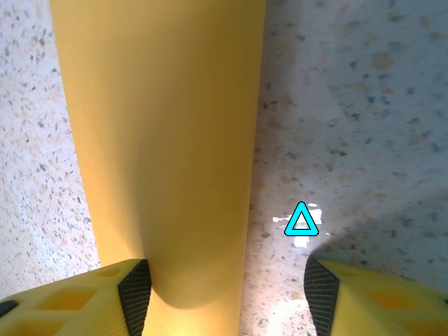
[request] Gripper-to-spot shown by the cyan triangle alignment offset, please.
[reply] 2cm to the right, 2cm up
